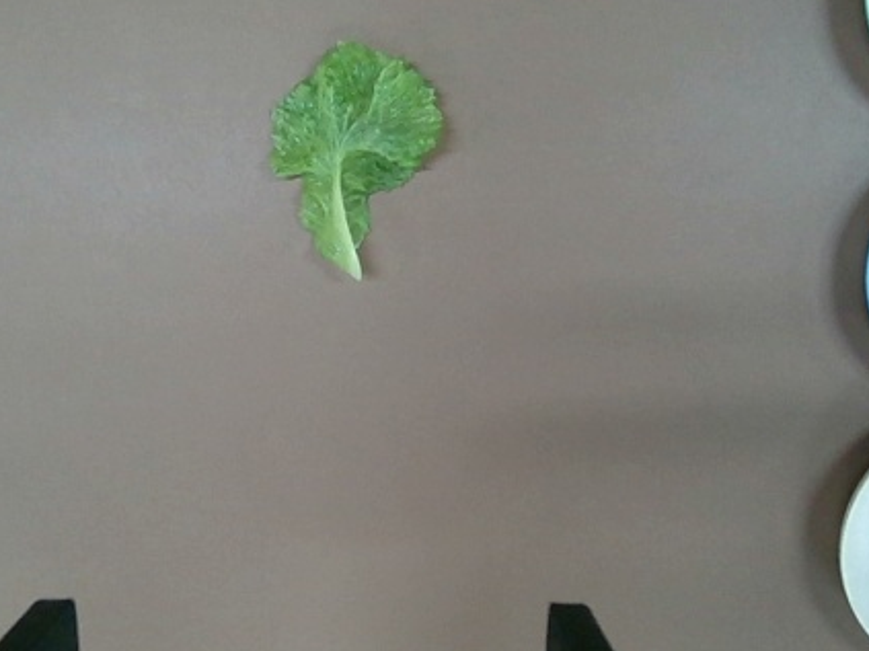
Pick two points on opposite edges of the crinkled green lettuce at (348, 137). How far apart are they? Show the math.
Real size: about 13.8 cm
Edge pixels: (301, 220), (394, 58)
Size in the image = sqrt((394 - 301)^2 + (220 - 58)^2) = 187 px
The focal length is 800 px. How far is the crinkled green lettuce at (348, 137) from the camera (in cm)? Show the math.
Distance from the camera = focal length * real size / size in the image = 800 * 13.8 / 187 = 59.0 cm
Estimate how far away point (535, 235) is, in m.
0.610
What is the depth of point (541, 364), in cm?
62.5
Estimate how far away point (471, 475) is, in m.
0.643
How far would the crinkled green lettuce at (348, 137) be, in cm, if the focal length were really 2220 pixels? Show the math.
Distance from the camera = focal length * real size / size in the image = 2220 * 13.8 / 187 = 163.8 cm
